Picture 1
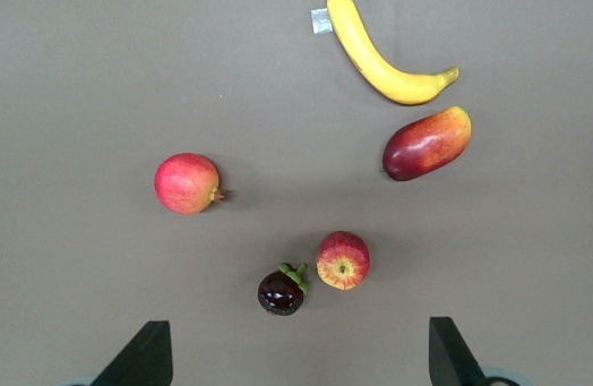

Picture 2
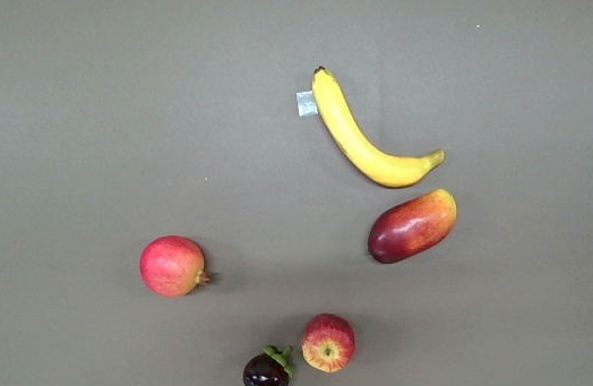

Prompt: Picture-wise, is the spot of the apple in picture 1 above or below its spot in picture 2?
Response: above

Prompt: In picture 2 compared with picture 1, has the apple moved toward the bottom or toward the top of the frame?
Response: toward the bottom

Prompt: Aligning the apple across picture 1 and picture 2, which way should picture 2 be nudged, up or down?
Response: up

